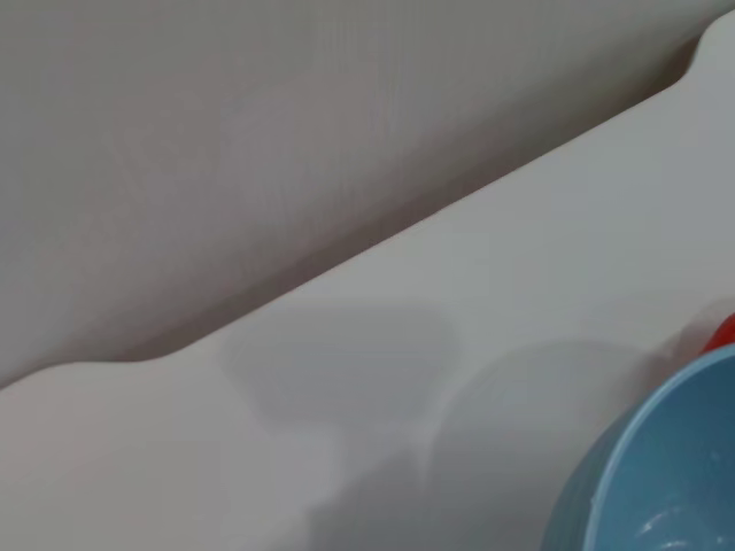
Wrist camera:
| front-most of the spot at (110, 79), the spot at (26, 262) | the spot at (110, 79) |
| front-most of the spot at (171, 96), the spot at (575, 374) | the spot at (171, 96) |
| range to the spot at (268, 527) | 29.1 cm |
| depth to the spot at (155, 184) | 27.3 cm |
